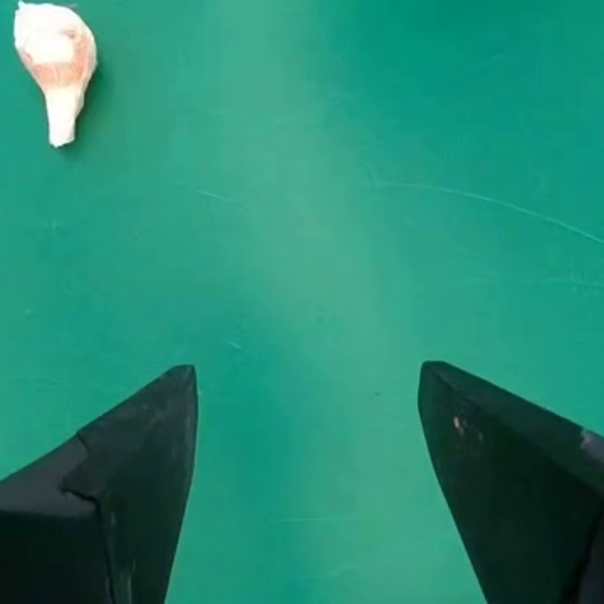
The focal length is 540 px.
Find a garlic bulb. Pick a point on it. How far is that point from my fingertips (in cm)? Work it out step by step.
Where the fingertips would meet: pixel (298, 392), depth ≈ 10.9 cm
Garlic bulb: pixel (54, 36), depth ≈ 26.7 cm
Forward = object depth − fingertip depth = 26.7 − 10.9 = 15.8 cm
Right of the fingertips ≈ -10.6 cm
Down from the fingertips ≈ -15.0 cm
Straight-line distance = √(forward² + right² + down²) = √(15.8² + (-10.6)² + (-15.0)²) = 24.2 cm
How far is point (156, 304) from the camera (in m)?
0.294
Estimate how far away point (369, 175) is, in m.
0.302
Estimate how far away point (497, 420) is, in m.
0.076
